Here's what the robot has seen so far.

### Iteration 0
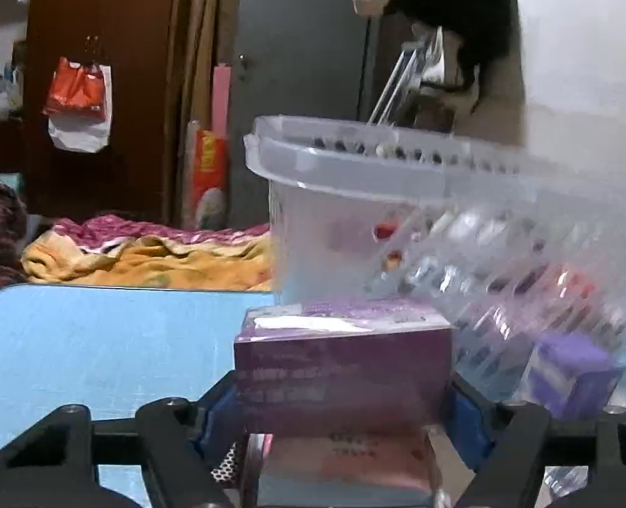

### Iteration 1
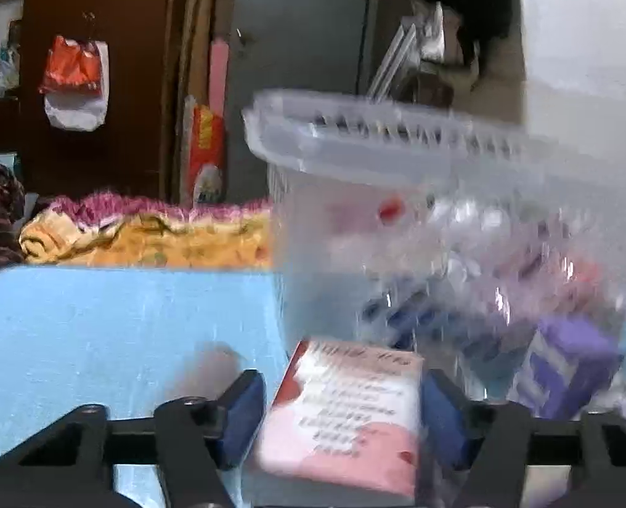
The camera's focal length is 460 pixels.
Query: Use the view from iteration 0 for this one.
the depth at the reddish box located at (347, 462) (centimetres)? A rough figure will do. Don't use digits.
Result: Thirteen centimetres.
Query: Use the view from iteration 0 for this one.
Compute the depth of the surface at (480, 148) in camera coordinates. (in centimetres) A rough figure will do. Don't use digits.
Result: Thirty-seven centimetres.
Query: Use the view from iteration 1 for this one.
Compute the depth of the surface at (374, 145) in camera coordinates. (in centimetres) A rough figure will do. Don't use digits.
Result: Seventeen centimetres.
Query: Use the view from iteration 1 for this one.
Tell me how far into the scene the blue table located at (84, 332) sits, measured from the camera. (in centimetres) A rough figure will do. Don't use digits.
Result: Twenty-five centimetres.
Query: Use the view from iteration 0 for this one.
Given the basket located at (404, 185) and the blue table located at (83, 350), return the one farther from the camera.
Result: The blue table.
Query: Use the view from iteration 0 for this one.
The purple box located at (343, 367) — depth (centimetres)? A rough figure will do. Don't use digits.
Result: Thirteen centimetres.
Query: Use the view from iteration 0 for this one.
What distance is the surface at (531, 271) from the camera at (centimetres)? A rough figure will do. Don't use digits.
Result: Twenty-one centimetres.
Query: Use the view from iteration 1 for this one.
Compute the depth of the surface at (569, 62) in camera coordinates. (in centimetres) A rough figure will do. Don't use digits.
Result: Ninety-two centimetres.
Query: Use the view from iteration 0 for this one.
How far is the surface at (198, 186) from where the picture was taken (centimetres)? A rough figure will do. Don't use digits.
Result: Two hundred forty centimetres.
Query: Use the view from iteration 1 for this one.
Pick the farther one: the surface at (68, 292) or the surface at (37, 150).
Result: The surface at (37, 150).
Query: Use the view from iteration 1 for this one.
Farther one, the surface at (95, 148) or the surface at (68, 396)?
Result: The surface at (95, 148).
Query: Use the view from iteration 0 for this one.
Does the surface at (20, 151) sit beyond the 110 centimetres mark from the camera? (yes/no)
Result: Yes.
